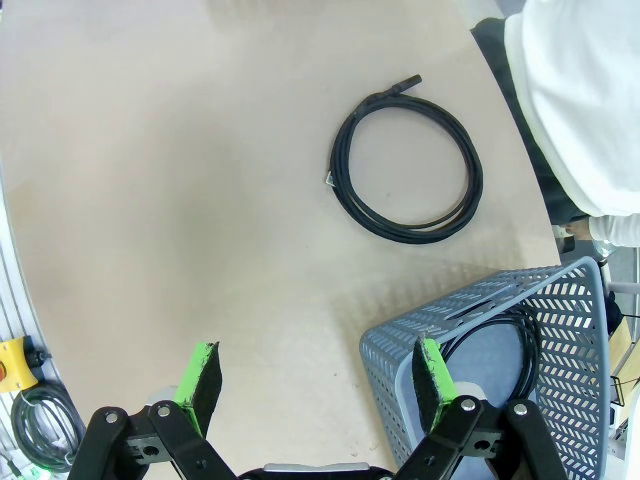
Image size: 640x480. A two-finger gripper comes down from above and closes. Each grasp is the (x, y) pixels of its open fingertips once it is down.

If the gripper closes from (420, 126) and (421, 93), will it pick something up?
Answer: Yes

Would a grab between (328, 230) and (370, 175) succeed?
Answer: Yes

